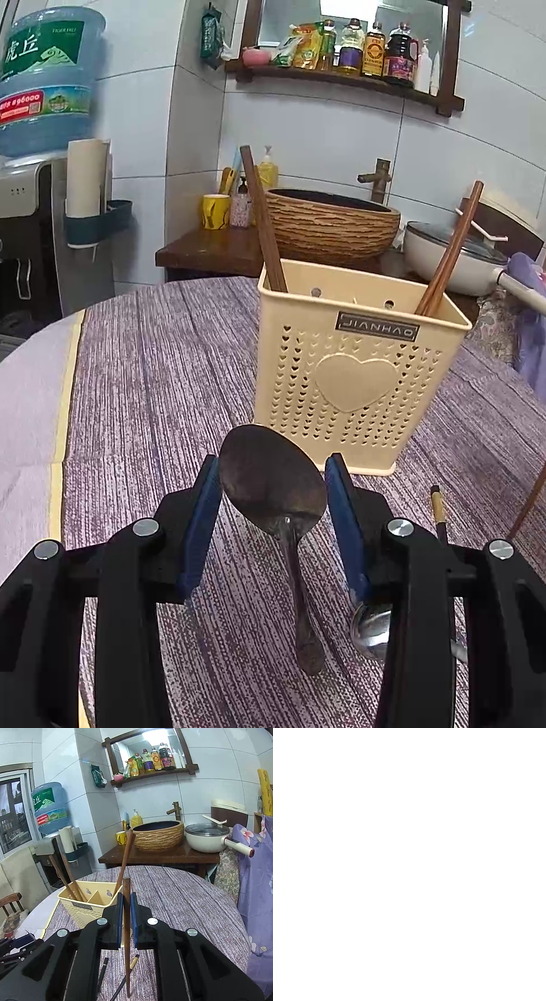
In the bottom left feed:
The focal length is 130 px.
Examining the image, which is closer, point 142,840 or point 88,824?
point 142,840

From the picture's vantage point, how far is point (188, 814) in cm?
95.9

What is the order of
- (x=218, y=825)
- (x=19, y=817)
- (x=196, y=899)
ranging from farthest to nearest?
(x=19, y=817) → (x=218, y=825) → (x=196, y=899)

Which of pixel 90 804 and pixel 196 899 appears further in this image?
pixel 90 804

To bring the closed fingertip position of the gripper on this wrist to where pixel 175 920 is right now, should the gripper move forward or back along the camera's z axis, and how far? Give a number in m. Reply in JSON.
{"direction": "forward", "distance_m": 0.193}

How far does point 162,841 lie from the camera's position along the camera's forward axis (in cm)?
72.6

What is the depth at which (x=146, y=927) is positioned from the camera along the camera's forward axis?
0.256ft

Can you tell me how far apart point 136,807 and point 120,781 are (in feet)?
0.914

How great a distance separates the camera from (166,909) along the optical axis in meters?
0.366

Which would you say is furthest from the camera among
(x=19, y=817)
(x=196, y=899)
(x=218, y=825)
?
(x=19, y=817)

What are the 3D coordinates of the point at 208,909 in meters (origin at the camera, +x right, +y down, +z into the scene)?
(0.215, 0.133, 0.324)

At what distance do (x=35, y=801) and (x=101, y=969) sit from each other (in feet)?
3.357

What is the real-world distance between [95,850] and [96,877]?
1.314 ft

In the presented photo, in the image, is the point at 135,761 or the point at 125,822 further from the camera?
the point at 125,822

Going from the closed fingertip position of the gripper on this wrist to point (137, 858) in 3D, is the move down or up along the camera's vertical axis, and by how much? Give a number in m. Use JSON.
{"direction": "up", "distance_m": 0.071}

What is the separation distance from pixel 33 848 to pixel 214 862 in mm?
1287

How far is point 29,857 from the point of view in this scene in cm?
79.1

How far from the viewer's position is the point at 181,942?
0.066 metres

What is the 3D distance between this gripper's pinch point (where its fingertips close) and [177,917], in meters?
0.263

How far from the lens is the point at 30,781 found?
670mm

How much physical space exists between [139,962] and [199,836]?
60.2cm

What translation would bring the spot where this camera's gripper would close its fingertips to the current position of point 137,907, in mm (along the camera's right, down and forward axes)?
(10, -2, -31)

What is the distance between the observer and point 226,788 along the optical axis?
72.8 centimetres

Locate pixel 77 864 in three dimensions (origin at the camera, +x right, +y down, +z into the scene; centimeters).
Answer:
(-43.9, 0.0, 90.3)

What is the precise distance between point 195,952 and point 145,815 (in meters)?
1.150

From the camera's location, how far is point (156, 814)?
1.057m

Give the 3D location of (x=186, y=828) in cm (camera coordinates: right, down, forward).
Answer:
(30.3, -21.5, 71.4)
